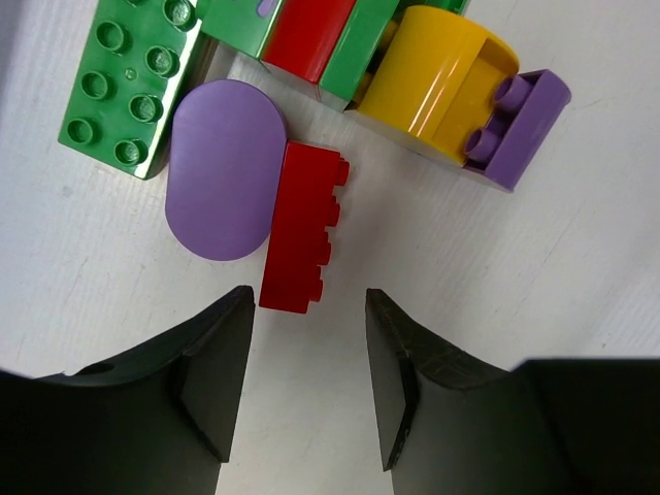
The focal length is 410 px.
### A point one quarter of the way from the green brick at pixel 129,87 toward the small purple brick at pixel 521,114 lies on which side of the green brick at pixel 129,87, right or left?
Right

### To push the green brick at pixel 129,87 toward the small purple brick at pixel 521,114, should I put my hand on the right or left side of the green brick at pixel 129,87, as seen from the camera?
Left

